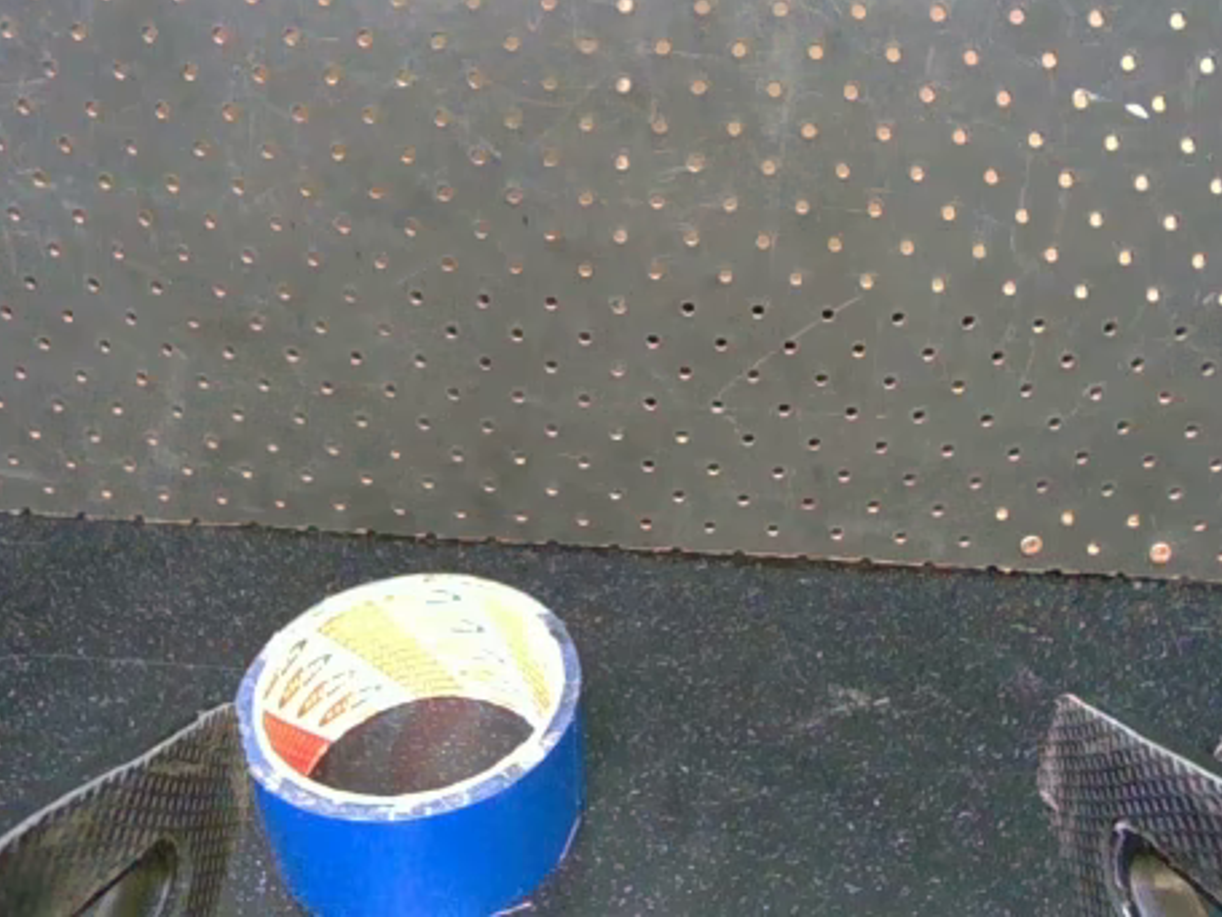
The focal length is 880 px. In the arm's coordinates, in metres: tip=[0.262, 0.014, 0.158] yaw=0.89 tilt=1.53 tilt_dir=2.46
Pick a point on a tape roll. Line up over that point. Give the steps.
Tape roll: at (451, 848)
Where the gripper would land: below the image
Gap right in the image ≈ -0.046 m
Gap up in the image ≈ 0.061 m
Image right, in the arm's axes = (cos(yaw), sin(yaw)) = (cos(0.89), sin(0.89)) = (0.629, 0.777)
Image up, in the arm's axes = (-sin(yaw), cos(yaw)) = (-0.777, 0.629)
Move = gap right × image right + gap up × image up = -0.046 × (0.629, 0.777) + 0.061 × (-0.777, 0.629) = (-0.076, 0.003) m
New position = tip + move = (0.262, 0.014) + (-0.076, 0.003) = (0.186, 0.017) m
Distance to move = √((-0.076)² + 0.003²) = 0.076 m
Lined up already (within 0.02 m)? 0.076 ≥ 0.02, so no
